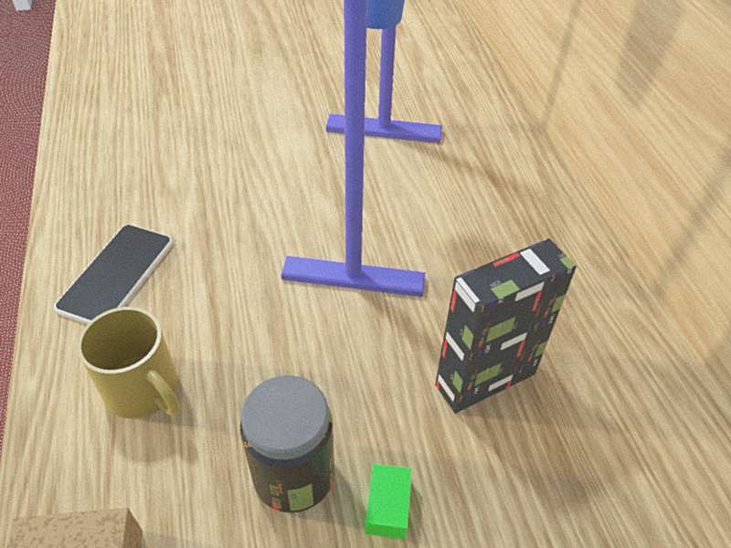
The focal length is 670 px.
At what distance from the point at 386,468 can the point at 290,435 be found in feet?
0.39

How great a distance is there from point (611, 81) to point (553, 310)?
330 millimetres

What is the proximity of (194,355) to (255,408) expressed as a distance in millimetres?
193

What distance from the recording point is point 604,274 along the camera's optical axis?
775 millimetres

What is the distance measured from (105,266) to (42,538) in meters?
0.32

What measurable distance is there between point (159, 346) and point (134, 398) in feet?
0.19

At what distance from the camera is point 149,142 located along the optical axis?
91.8cm

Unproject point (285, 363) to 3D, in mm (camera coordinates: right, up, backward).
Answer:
(-82, -92, -687)

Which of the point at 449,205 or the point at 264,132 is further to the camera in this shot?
the point at 264,132

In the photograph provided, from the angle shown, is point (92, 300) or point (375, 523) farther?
point (92, 300)

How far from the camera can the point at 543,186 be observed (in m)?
0.87

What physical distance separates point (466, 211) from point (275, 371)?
0.32m

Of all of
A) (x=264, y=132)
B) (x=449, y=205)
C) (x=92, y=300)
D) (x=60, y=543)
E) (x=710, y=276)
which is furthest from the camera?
(x=264, y=132)

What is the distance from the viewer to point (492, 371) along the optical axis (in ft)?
2.05

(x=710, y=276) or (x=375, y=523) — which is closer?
(x=375, y=523)

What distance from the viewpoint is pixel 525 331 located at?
1.962ft

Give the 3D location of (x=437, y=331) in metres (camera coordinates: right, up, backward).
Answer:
(0.076, -0.062, -0.717)

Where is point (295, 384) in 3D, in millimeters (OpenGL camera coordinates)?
(-56, -89, -537)

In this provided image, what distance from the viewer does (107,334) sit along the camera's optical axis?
642mm

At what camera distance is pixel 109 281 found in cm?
74.3

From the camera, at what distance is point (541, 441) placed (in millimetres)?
635

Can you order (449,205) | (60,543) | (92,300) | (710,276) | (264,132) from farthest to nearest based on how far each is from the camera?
(264,132) > (449,205) > (92,300) > (710,276) > (60,543)

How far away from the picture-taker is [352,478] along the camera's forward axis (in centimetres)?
60.8
